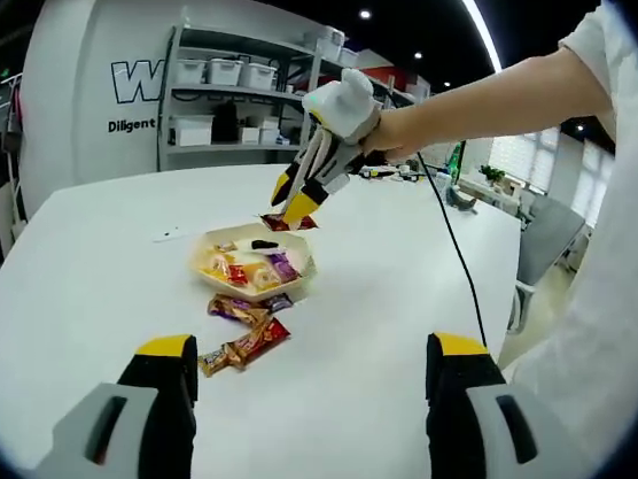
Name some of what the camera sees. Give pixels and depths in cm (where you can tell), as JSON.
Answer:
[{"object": "bench", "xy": [76, 290]}, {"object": "tray", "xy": [295, 271], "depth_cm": 39.2}]

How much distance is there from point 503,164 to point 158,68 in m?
6.095

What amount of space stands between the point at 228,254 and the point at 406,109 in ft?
1.166

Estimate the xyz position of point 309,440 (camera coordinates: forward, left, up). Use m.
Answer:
(0.175, 0.007, -0.195)

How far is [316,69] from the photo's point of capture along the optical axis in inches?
87.41

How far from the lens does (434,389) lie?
0.078 m

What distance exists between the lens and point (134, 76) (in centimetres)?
150.6

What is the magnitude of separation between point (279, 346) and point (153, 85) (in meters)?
2.797

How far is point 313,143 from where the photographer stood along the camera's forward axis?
299 millimetres

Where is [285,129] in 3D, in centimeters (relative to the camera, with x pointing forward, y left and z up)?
(283.4, 42.2, 139.6)

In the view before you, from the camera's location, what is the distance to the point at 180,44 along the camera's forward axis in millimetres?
1582

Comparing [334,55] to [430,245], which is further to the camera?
[334,55]

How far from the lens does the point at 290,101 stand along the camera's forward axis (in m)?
2.609

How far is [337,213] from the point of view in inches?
28.59

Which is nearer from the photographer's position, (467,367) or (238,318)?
(467,367)

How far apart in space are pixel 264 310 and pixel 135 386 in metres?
0.262

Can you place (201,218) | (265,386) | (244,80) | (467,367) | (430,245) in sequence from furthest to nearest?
(244,80) → (430,245) → (201,218) → (265,386) → (467,367)

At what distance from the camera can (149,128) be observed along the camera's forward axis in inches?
74.69
